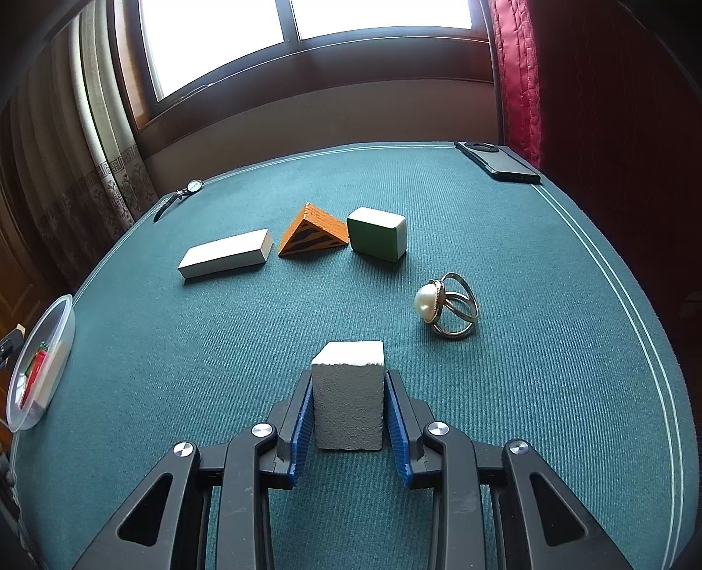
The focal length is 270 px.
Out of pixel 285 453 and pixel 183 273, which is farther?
pixel 183 273

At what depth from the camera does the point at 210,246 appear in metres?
0.22

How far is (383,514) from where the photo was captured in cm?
8.9

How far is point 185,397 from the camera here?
0.14m

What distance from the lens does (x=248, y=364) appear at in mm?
151

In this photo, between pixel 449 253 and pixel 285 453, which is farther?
pixel 449 253

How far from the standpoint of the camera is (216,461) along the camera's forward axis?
0.212ft

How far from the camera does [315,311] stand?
17.1cm

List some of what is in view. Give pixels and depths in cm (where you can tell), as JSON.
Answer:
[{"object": "green-and-white block", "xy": [377, 239], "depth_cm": 18.4}, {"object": "bowl", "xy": [40, 364]}, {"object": "black phone", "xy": [498, 162], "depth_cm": 29.6}, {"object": "pearl ring", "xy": [445, 305]}, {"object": "green table", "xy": [549, 395], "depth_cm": 10.8}, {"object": "white bar", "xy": [226, 259], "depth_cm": 20.9}]

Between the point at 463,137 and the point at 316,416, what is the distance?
2.167 ft

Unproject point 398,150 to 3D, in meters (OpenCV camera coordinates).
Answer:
(0.074, -0.257, 0.381)

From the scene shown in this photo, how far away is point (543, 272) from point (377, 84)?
0.57 metres

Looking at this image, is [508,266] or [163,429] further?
[508,266]

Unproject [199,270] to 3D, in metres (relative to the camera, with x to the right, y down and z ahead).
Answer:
(-0.139, -0.034, 0.215)

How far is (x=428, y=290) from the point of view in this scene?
5.52 inches

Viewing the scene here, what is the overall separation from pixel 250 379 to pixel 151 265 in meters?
0.25

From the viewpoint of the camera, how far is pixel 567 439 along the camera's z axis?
0.296 ft

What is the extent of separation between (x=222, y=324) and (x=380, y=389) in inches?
4.97
